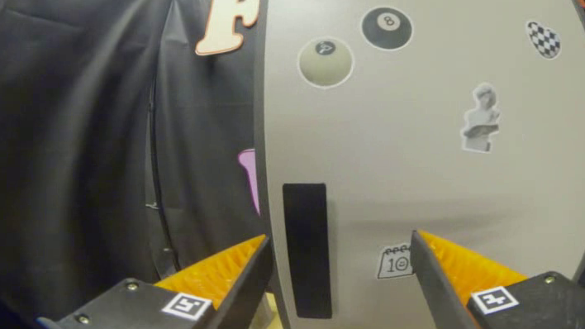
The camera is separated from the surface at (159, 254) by 33.8 in.
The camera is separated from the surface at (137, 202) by 30.9 in.
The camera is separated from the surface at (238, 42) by 27.6 in.
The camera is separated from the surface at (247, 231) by 30.3 in.
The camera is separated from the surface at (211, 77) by 29.3 in.
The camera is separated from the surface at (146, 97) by 31.1 in.
